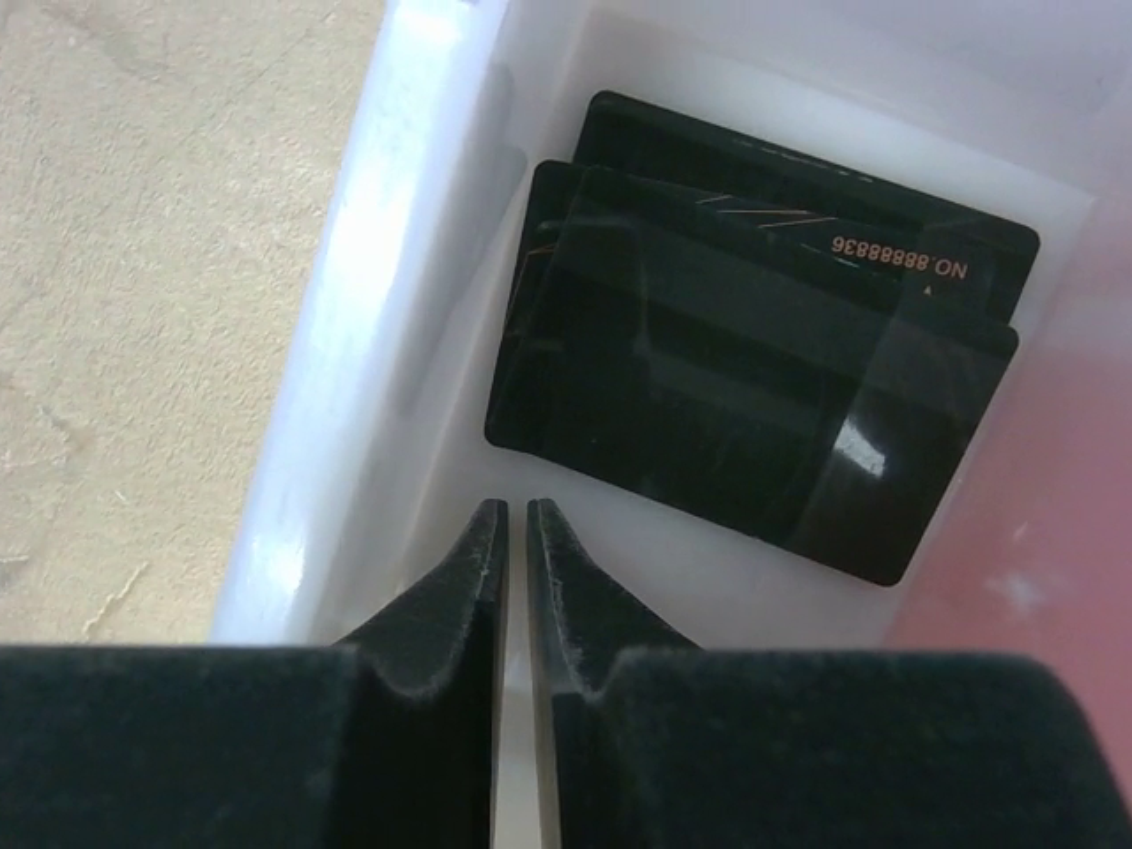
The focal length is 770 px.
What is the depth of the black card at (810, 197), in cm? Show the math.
True size: about 8.5 cm
Opposite edges: (588, 114), (1027, 279)
Apparent size = sqrt((1027 - 588)^2 + (279 - 114)^2) = 469 px
Depth = focal length * true size / apparent size = 770 * 8.5 / 469 = 14.0 cm
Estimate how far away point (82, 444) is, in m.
0.157
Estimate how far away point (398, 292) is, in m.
0.072
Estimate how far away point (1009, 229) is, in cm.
13.7
